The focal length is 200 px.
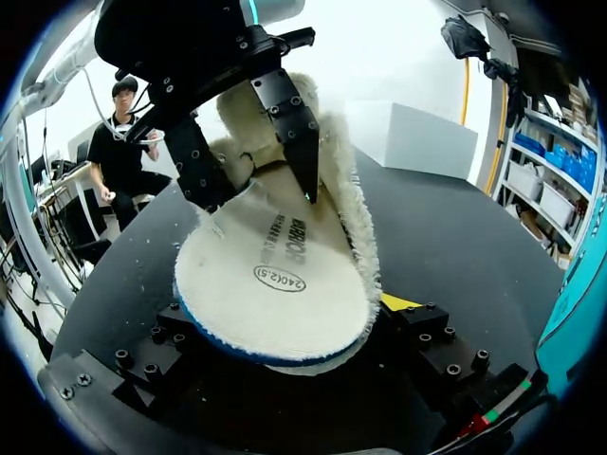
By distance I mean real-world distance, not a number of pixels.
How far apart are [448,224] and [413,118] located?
25.4cm

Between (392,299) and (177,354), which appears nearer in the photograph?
(177,354)

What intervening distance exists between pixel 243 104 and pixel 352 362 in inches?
6.44

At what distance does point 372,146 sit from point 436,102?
158.8cm

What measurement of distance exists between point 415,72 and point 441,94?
0.330 metres

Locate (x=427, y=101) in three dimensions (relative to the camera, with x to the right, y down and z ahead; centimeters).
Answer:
(106.3, -107.3, 125.1)

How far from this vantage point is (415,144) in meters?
0.361

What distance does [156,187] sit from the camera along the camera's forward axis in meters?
1.081

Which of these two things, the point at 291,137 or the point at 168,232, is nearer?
the point at 291,137

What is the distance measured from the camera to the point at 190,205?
0.720 ft

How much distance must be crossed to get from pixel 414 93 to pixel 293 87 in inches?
70.32

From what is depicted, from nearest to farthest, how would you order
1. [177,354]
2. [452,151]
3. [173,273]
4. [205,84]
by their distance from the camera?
[177,354] → [205,84] → [173,273] → [452,151]

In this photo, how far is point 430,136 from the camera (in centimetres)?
34.9

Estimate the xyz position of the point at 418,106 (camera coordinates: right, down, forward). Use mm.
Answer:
(970, -1012, 1281)

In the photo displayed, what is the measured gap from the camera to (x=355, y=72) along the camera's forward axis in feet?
3.779

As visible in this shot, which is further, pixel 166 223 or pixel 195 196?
pixel 166 223

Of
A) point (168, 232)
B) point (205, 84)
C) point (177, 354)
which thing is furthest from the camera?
point (168, 232)

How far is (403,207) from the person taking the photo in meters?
0.239

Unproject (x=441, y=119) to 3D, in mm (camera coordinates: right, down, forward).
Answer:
(306, -236, 324)

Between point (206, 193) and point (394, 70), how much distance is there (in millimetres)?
1769

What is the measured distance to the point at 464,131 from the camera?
335mm

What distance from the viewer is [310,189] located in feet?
0.359

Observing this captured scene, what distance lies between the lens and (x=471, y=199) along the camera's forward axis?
293 mm
